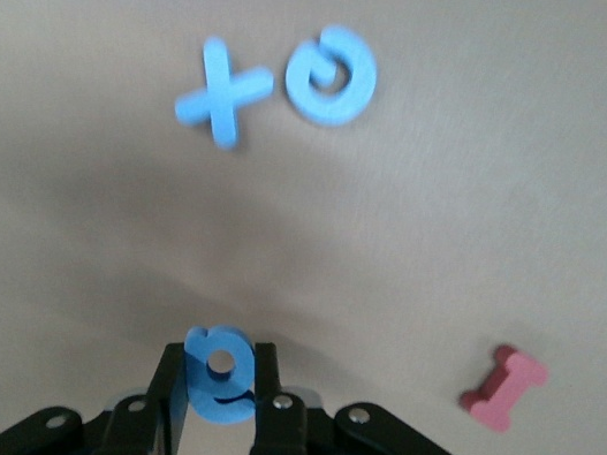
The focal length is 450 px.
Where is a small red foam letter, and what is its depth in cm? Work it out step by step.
Pixel: (503, 388)
Endpoints: (478, 422), (528, 354)
Size in pixels = sqrt((528 - 478)^2 + (422 - 354)^2) = 84 px
Real size ≈ 3.3 cm
Depth = focal length * real size / size in pixels = 450 * 3.3 / 84 = 17.7 cm
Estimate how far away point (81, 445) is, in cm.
10.7
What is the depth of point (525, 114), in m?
0.16
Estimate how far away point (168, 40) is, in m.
0.17
